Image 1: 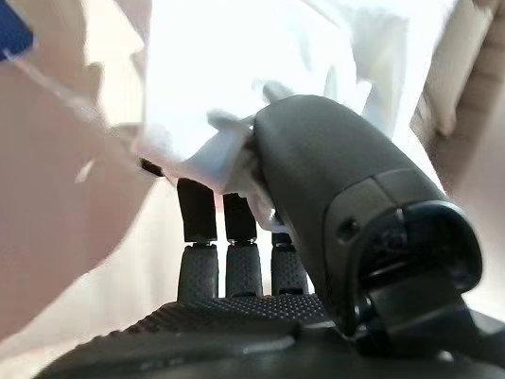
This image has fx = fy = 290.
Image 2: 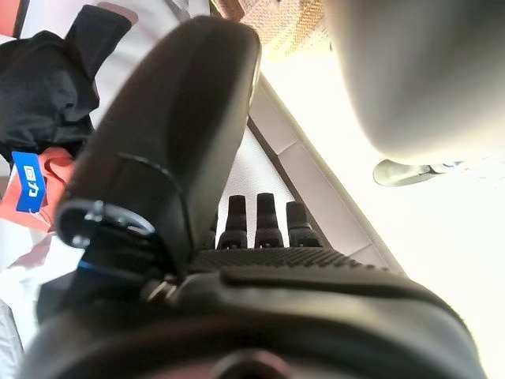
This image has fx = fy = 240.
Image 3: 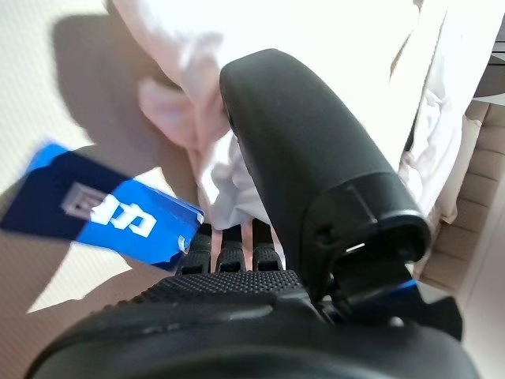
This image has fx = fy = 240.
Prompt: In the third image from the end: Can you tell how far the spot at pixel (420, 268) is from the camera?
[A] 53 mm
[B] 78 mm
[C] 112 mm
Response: [A] 53 mm

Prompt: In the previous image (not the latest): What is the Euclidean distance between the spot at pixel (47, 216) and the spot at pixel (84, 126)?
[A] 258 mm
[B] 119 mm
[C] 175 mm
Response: [C] 175 mm

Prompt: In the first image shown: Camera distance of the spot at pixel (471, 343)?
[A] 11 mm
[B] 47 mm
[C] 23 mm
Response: [B] 47 mm

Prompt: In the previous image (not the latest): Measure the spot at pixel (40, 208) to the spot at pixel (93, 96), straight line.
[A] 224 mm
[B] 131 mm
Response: [A] 224 mm

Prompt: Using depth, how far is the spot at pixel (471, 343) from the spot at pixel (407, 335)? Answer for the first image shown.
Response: 12 mm.

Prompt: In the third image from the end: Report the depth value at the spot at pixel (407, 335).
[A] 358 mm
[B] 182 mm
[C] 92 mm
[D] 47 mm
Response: [D] 47 mm

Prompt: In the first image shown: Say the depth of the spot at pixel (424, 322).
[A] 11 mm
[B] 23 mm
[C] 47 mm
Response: [C] 47 mm

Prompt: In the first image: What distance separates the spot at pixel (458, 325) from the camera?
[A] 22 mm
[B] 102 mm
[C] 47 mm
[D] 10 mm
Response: [C] 47 mm

